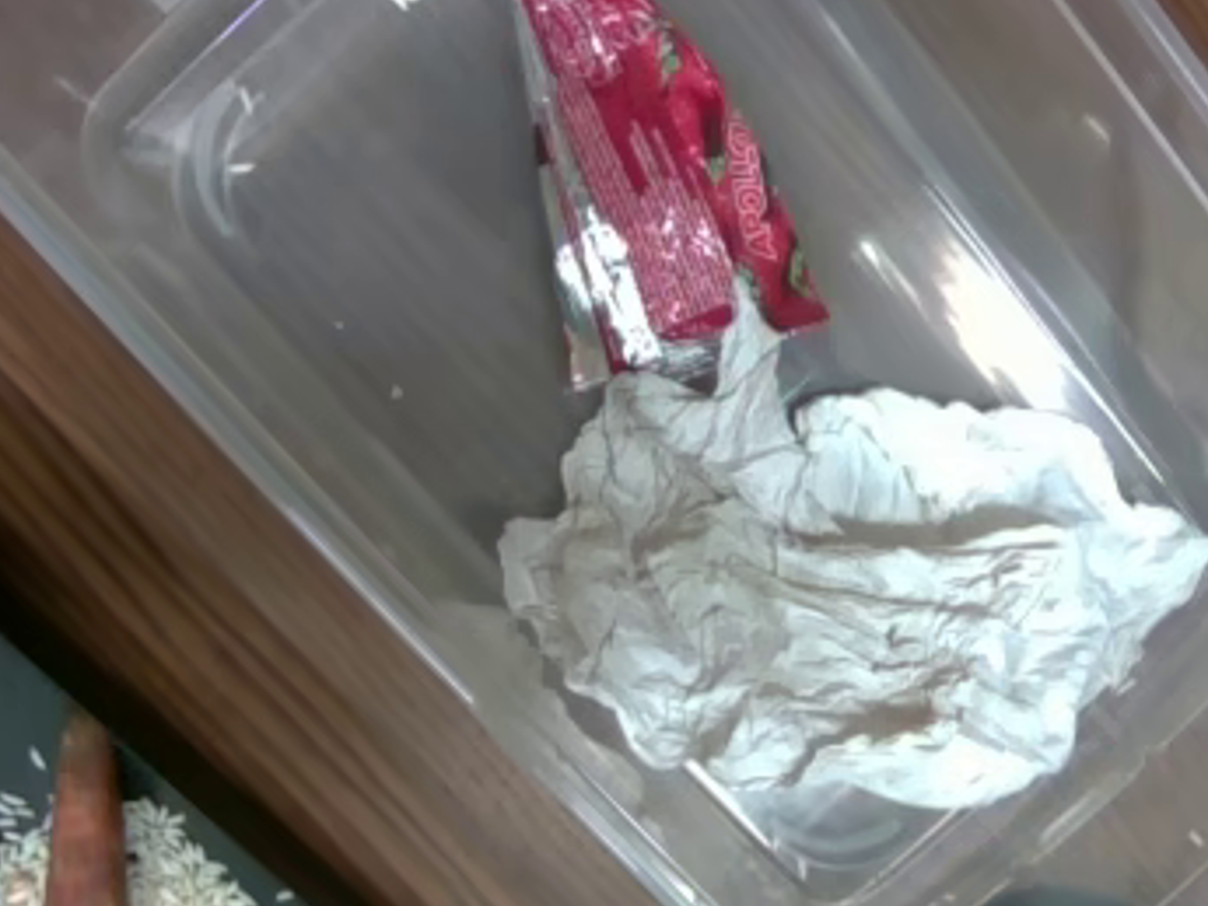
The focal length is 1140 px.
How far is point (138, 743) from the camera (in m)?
0.309
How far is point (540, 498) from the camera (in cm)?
31.2
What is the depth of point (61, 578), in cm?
30.3
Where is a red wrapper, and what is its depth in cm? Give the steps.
Position in the image: (663, 208)
Edge pixels: (543, 181), (754, 144)
Span in the image = sqrt((754 - 543)^2 + (181 - 144)^2) = 214 px
Physical span ≈ 5.3 cm
Distance from the camera = focal length * physical span / span in the image = 1140 * 5.3 / 214 = 28.2 cm
